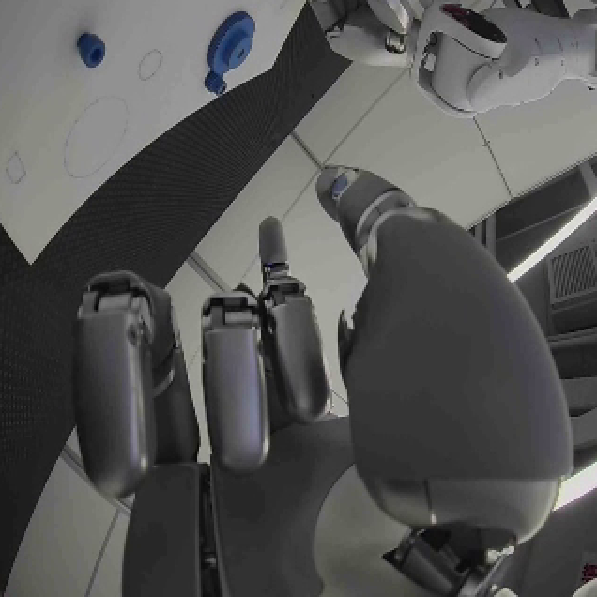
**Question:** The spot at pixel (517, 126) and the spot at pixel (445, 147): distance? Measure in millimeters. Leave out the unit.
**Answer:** 471

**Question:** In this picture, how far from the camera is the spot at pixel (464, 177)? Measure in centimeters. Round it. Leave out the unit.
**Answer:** 118

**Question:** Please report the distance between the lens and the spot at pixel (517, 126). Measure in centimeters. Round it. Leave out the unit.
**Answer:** 95

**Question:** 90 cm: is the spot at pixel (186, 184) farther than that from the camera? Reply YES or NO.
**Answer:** NO.

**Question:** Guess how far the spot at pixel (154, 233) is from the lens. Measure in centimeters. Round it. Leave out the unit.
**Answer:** 44

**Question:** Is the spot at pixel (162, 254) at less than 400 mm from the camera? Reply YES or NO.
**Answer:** NO.

